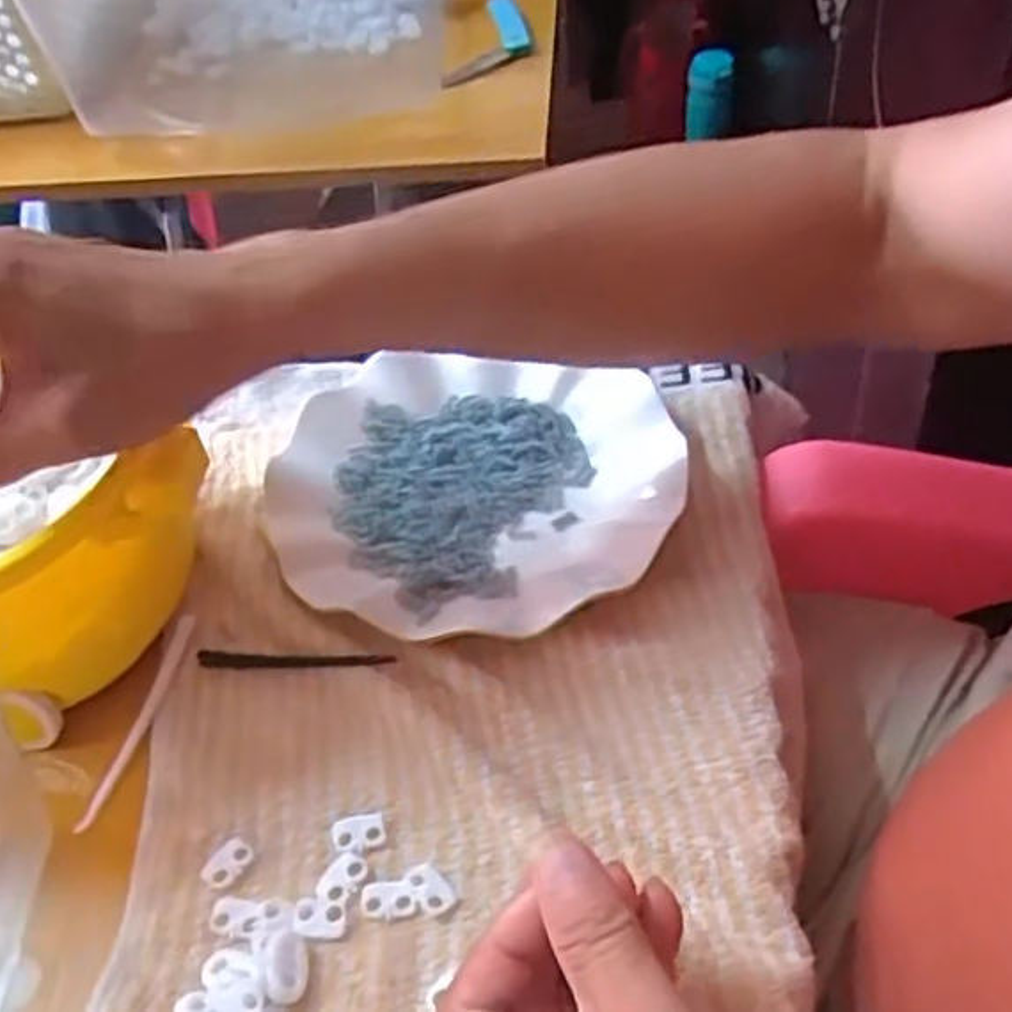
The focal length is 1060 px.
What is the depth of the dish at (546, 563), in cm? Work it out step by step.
Opposite edges: (263, 492), (688, 492)
Real size ≈ 19.3 cm
Size in pixels = 688 - 263 = 425 px
Depth = focal length * real size / size in pixels = 1060 * 19.3 / 425 = 48.1 cm
